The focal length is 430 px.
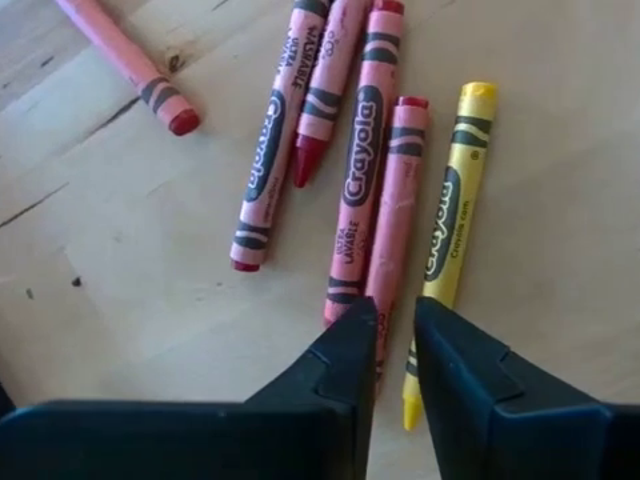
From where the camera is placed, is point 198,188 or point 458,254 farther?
point 198,188

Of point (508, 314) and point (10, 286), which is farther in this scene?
point (10, 286)

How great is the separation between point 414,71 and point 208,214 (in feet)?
0.224

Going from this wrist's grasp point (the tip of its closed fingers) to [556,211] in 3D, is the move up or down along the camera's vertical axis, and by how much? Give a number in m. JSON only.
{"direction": "up", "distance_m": 0.027}

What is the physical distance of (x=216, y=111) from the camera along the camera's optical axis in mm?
121

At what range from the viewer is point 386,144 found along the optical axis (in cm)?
10.9

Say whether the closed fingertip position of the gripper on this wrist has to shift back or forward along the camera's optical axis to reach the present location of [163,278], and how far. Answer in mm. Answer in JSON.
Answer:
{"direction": "forward", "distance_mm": 27}

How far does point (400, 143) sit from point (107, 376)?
12.1 cm

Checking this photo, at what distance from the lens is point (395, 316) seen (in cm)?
11.8

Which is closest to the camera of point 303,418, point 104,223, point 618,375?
point 303,418

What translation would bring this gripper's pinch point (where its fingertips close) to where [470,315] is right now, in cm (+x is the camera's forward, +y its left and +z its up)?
(0.5, -2.0, 0.0)

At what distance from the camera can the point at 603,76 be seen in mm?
95

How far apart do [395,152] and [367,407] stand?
0.202 ft

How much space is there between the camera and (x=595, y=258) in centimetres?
10.2

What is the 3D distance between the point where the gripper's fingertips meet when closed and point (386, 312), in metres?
0.007

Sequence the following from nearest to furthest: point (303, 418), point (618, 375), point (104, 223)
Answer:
1. point (303, 418)
2. point (618, 375)
3. point (104, 223)

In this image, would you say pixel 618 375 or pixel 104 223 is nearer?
pixel 618 375

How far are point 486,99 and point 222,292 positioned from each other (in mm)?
90

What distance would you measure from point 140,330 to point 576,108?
13.9cm

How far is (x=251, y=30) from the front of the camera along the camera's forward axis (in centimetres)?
11.5

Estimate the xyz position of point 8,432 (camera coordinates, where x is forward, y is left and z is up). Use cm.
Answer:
(3.6, 2.4, -1.5)

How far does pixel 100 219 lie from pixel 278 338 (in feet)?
0.213

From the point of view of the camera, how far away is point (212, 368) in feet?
0.448

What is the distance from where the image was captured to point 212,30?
11.7cm

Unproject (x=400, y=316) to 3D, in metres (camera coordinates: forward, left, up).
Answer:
(0.117, -0.022, -0.021)

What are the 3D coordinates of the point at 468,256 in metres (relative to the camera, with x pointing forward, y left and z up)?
(0.110, -0.039, -0.004)

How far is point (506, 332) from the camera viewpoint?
0.363 ft
